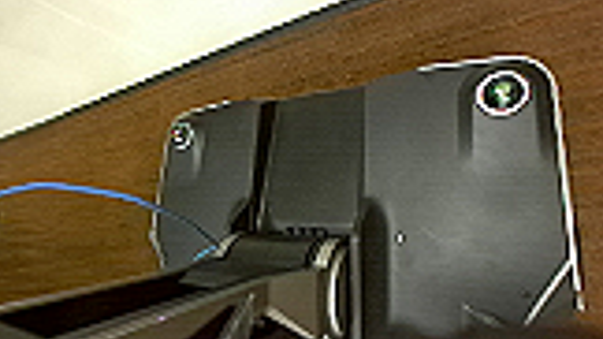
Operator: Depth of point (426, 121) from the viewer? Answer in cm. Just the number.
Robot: 44
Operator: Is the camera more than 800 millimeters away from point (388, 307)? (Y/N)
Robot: N
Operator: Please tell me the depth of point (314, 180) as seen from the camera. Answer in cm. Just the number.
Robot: 54
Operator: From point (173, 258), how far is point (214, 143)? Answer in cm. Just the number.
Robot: 22
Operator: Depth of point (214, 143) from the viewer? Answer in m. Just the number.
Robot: 0.62
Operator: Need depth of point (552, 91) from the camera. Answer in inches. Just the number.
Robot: 15
